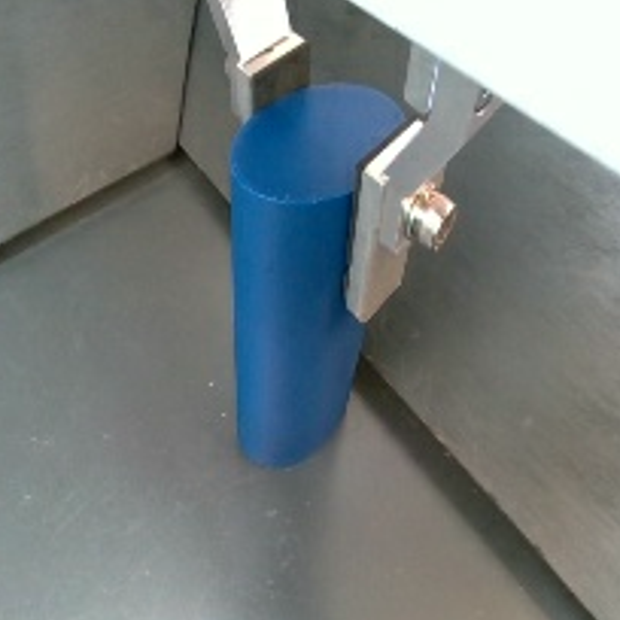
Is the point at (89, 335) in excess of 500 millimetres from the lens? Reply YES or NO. NO
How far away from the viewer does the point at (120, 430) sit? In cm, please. The range from the camera to the point at (120, 430) is 19.0 centimetres.
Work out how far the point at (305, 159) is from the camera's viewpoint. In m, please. The camera sees the point at (305, 159) at a depth of 0.130 metres.
